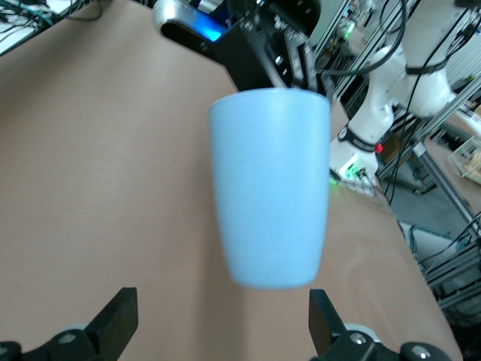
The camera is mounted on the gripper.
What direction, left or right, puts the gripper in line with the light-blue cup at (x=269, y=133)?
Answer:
right
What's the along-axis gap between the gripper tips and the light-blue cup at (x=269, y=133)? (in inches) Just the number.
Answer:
0.5
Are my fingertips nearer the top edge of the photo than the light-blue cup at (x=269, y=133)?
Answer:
no
